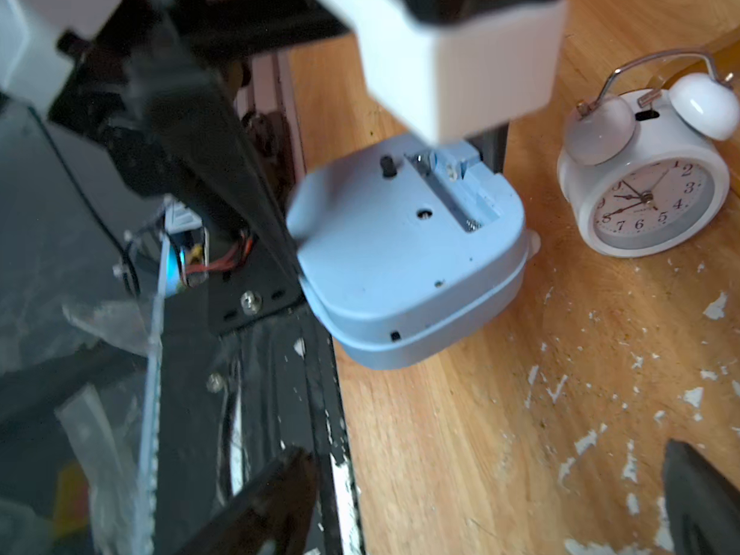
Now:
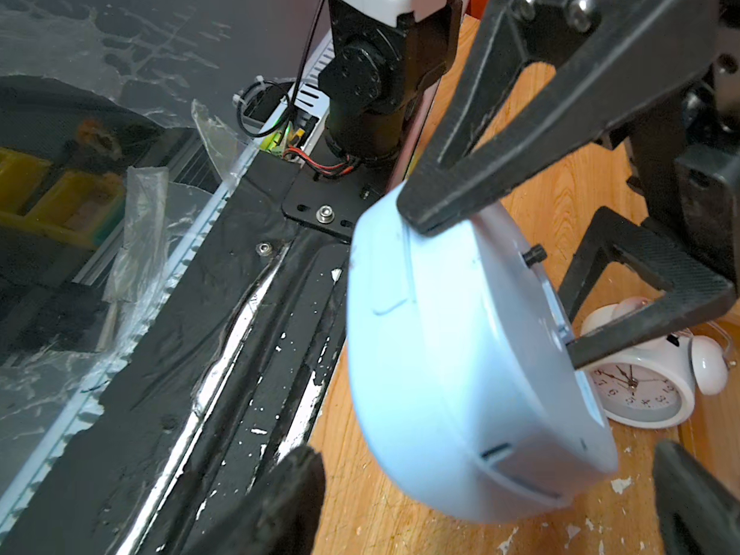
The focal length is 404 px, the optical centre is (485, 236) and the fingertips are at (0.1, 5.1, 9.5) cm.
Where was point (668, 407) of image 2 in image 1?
[703, 189]
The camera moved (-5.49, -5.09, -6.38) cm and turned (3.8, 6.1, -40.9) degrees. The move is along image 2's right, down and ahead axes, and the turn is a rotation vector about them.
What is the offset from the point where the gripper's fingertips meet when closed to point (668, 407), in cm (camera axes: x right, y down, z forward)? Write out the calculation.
In image 1: (703, 189)
Lens distortion: small, but non-square pixels can throw off triangulation
Depth ≈ 30.0 cm
Right of the camera ≈ 13.6 cm
Down from the camera ≈ 11.8 cm
Offset = (right, down, depth) − fingertips = (13.6, 11.8, 30.0) − (0.1, 5.1, 9.5) = (13.5, 6.7, 20.5) cm
Between the fingers? no
